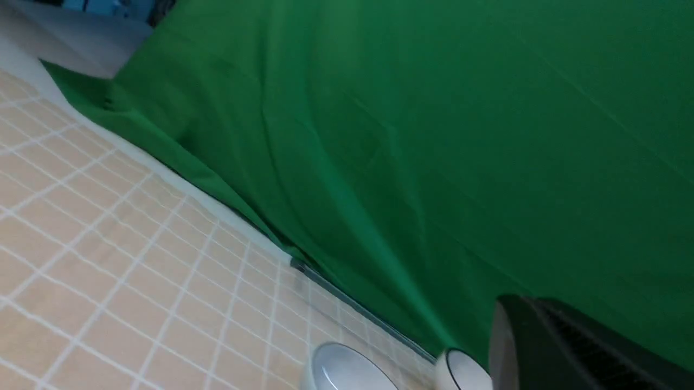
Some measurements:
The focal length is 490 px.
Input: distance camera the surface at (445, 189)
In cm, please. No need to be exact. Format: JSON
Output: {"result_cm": 67}
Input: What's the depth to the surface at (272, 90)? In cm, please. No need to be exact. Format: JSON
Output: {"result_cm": 62}
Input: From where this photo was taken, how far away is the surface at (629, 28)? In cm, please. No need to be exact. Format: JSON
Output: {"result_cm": 61}
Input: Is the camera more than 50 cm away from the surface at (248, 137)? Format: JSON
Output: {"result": true}
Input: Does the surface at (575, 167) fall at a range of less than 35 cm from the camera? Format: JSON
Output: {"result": false}
